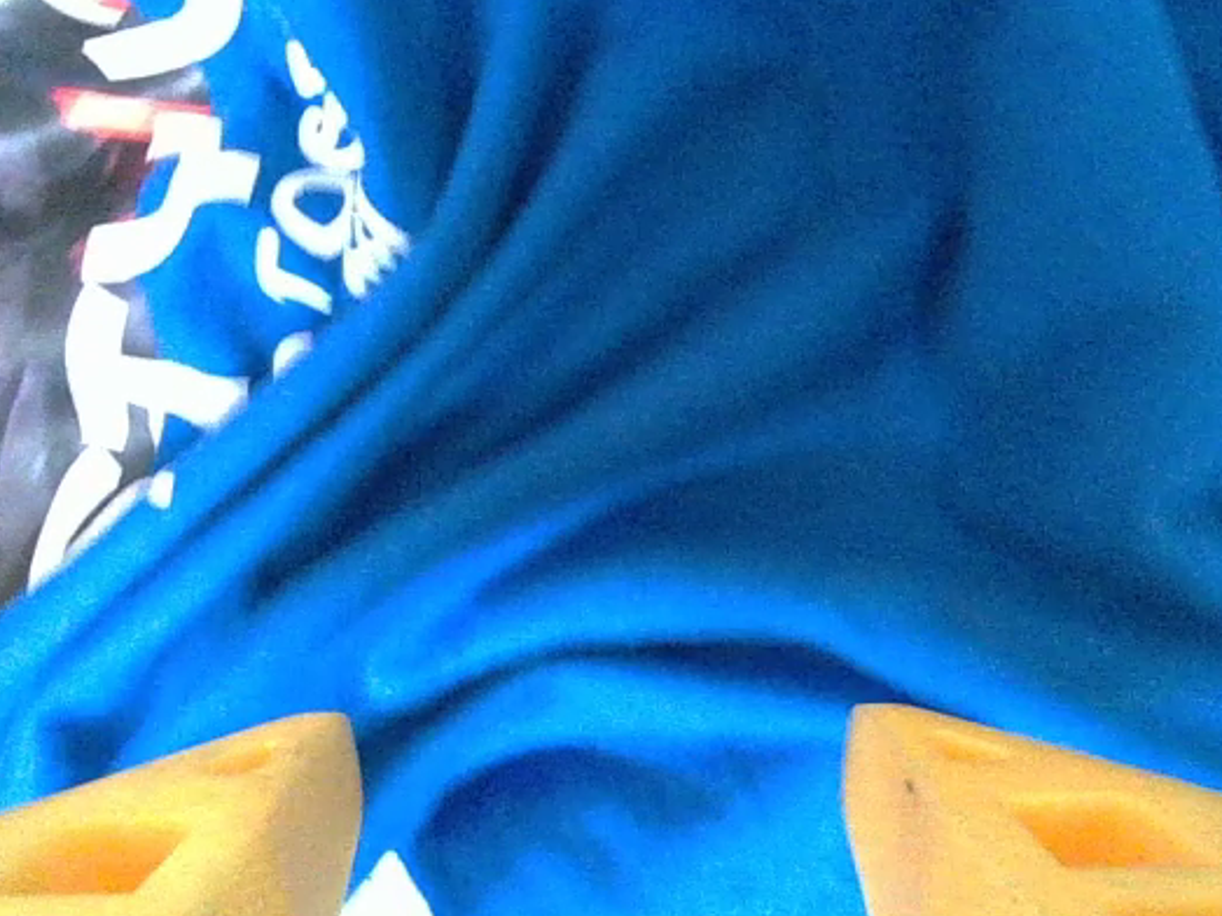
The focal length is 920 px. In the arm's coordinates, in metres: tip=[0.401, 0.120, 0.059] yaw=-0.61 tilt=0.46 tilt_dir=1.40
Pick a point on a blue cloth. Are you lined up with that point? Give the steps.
Blue cloth: pixel (846, 339)
Spot straight below the gripper: (650, 655)
Gap right in the picture: about 0.028 m
Gap up in the picture: about 0.044 m
Picture right, in the arm's axes = (cos(yaw), sin(yaw)) = (cos(-0.61), sin(-0.61)) = (0.820, -0.573)
Picture up, in the arm's axes = (-sin(yaw), cos(yaw)) = (0.573, 0.820)
Move = gap right * picture right + gap up * picture up = 0.028 * (0.820, -0.573) + 0.044 * (0.573, 0.820) = (0.048, 0.020) m
Target = tip + move = (0.401, 0.120) + (0.048, 0.020) = (0.449, 0.140) m
Distance to move = sqrt(0.048^2 + 0.020^2) = 0.052 m
Lined up (within 0.02 m)? 0.052 >= 0.02, so no
